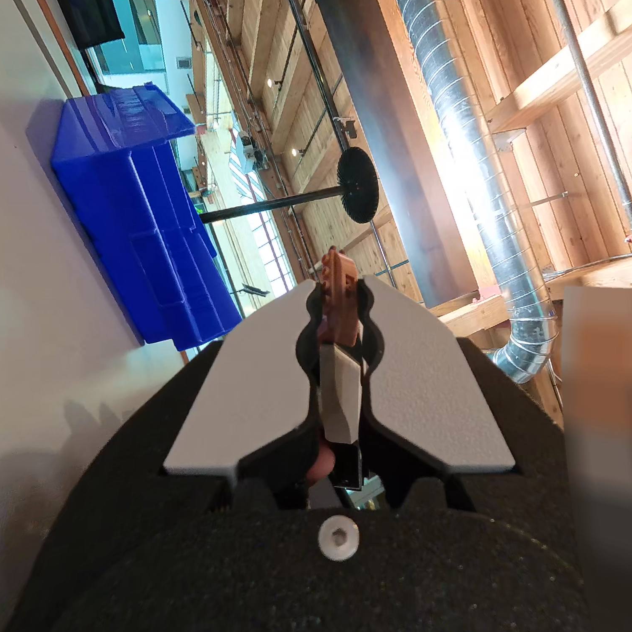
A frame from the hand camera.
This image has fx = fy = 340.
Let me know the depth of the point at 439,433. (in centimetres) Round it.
7 cm from the camera.

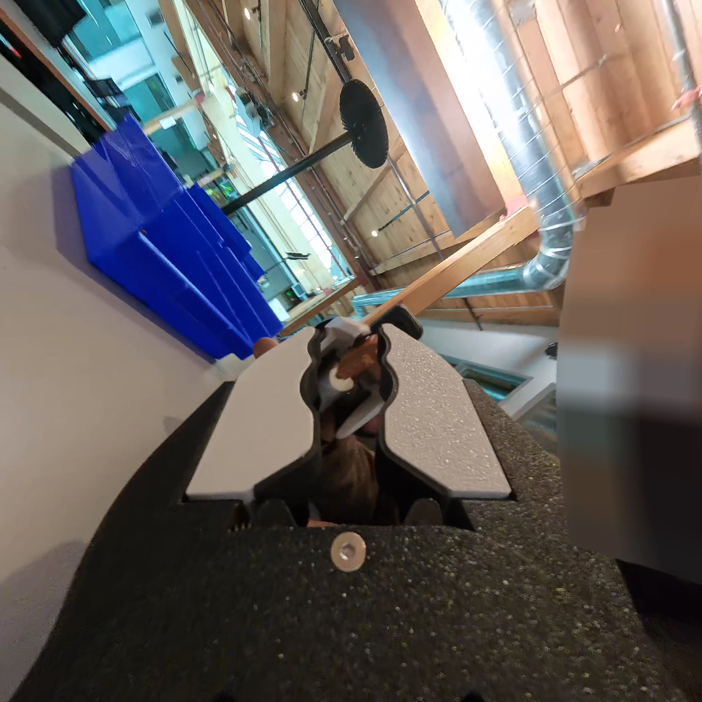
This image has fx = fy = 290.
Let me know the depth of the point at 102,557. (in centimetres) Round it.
5 cm from the camera.

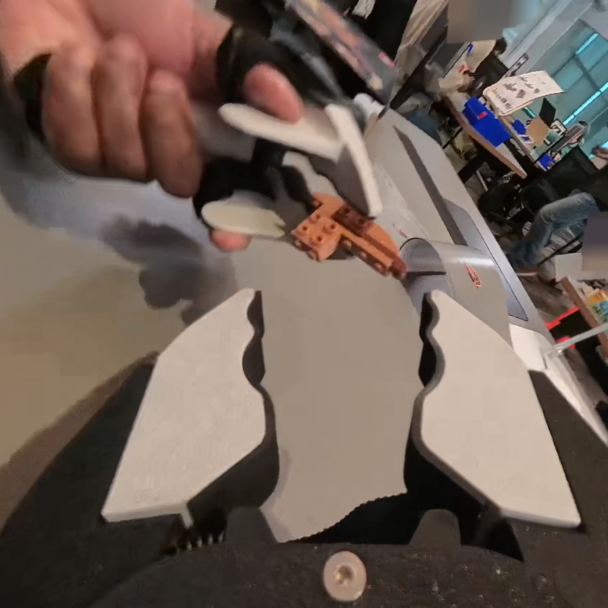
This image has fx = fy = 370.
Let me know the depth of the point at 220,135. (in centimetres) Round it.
19 cm from the camera.

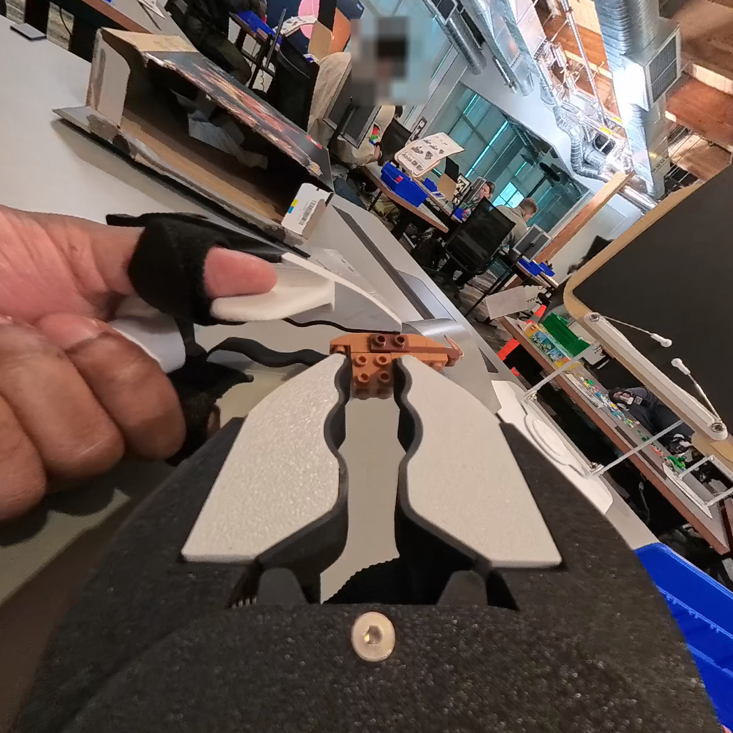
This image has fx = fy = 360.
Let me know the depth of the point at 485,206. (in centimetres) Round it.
369 cm from the camera.

